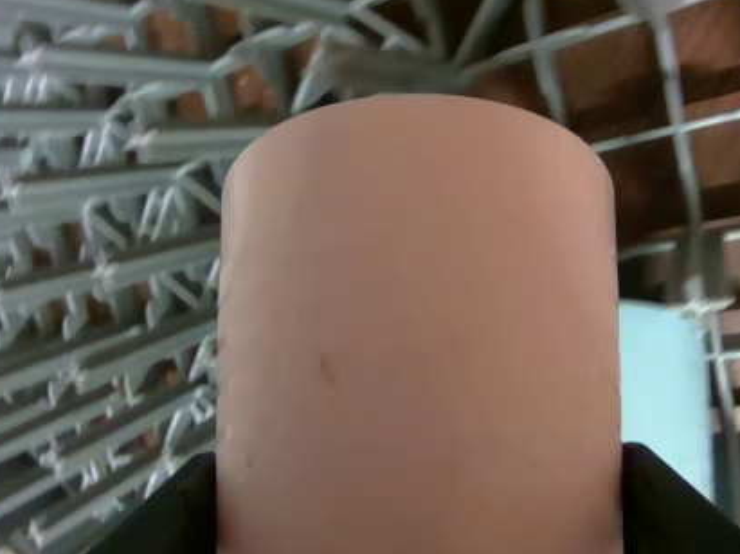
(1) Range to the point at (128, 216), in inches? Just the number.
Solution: 12
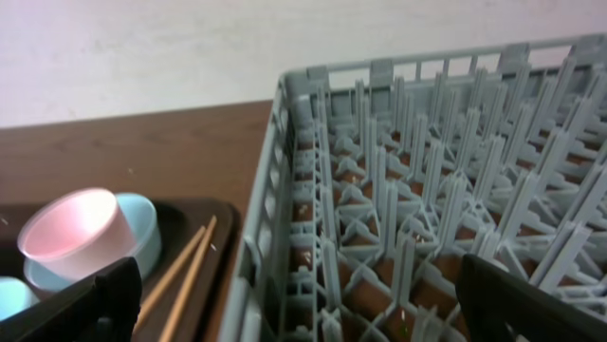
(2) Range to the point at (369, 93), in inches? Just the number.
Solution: 18
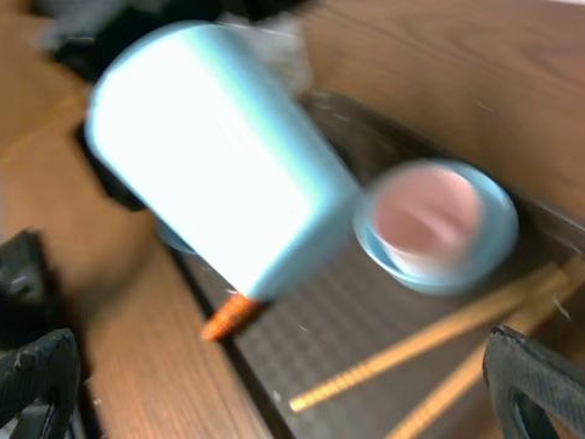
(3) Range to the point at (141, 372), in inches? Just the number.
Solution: 15
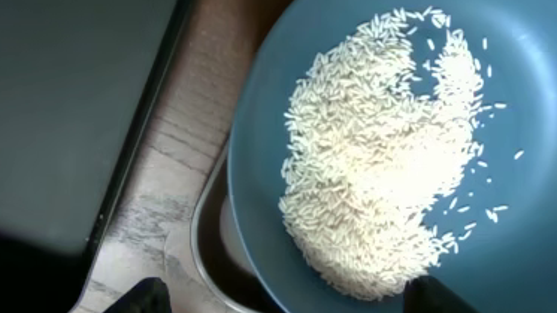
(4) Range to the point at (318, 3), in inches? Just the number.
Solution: 8
